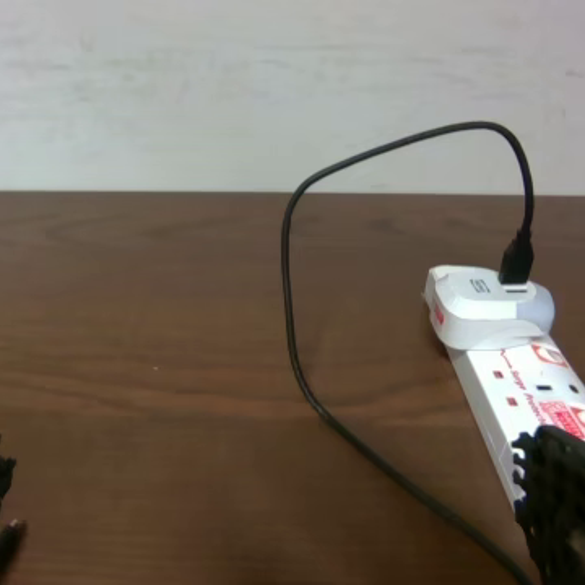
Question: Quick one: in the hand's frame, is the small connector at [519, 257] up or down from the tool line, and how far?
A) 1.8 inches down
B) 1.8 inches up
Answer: A

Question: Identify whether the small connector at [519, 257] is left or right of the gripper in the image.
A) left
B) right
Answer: B

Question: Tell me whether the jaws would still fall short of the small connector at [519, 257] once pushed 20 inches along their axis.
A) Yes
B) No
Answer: B

